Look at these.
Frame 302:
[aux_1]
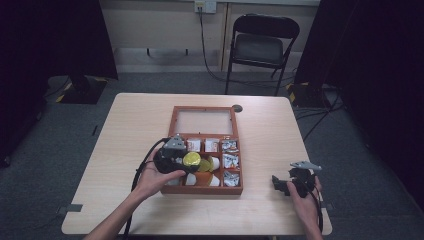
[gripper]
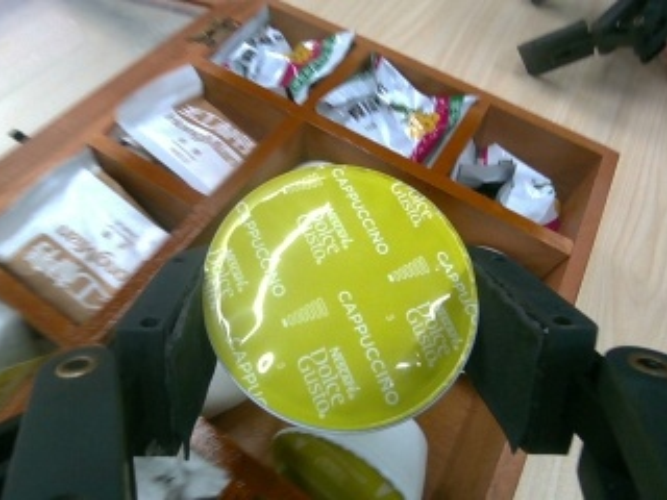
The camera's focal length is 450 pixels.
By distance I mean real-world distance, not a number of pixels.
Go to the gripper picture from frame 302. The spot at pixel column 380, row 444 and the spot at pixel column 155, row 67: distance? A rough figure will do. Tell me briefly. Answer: That's roughly 19 centimetres.
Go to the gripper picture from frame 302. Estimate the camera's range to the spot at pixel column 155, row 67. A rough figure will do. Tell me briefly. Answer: It's roughly 20 centimetres from the lens.
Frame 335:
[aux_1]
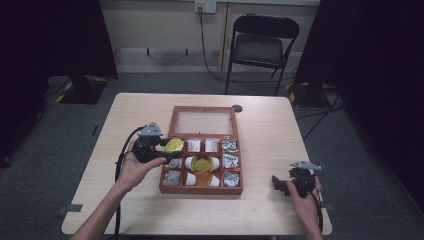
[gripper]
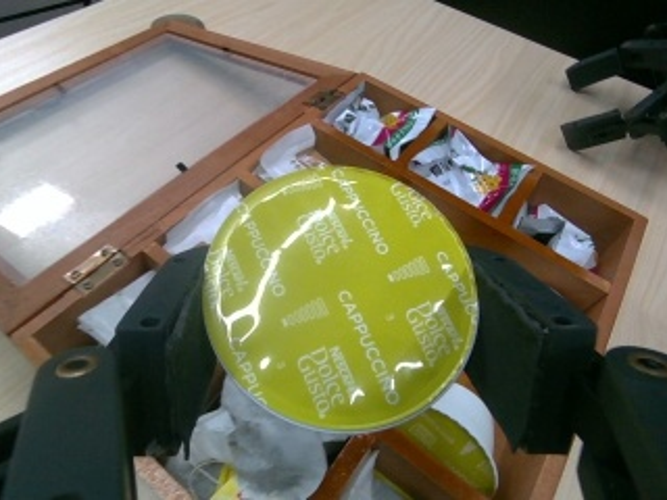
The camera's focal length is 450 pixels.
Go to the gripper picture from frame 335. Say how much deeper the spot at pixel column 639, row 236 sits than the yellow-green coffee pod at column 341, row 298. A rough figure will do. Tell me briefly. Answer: Looks like 17 centimetres.
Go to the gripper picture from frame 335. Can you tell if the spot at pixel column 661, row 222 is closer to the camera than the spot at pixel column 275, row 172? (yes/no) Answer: no
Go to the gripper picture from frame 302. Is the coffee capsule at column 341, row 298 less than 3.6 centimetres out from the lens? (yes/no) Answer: no
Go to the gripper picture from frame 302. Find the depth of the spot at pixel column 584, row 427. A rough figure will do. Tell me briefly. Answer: Roughly 7 centimetres.
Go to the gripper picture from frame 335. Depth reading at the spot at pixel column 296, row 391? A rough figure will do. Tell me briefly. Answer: Approximately 8 centimetres.
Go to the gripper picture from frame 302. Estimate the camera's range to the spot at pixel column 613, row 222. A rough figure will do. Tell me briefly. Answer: Somewhere near 26 centimetres.
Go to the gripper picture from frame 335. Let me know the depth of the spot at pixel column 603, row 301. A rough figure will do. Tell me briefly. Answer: Close to 23 centimetres.
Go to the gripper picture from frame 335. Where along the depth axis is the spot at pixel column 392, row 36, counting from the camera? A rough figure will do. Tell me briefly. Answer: Maybe 46 centimetres.
